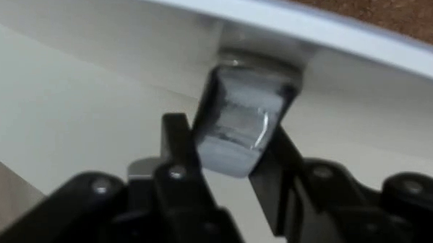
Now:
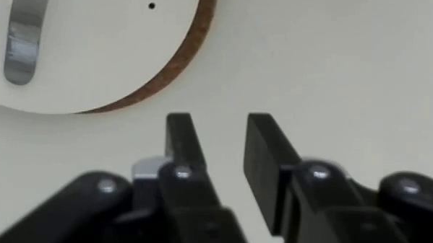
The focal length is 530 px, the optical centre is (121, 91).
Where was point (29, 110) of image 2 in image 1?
hidden
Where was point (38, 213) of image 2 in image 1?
on the gripper
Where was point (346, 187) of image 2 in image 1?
on the gripper
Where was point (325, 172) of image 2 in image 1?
on the gripper
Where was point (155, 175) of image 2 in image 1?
on the gripper
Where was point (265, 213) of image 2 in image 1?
on the gripper
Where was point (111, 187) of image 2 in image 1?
on the gripper
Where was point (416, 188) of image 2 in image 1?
on the gripper
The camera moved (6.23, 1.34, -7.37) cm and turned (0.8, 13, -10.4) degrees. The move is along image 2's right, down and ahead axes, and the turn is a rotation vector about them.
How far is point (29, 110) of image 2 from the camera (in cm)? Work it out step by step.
Same point in image 1: hidden, so can't triangulate
Estimated depth ~ 38.6 cm
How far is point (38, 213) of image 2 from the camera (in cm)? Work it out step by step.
Same point in image 1: it moves with the camera, so can't triangulate
Estimated depth ~ 11.0 cm
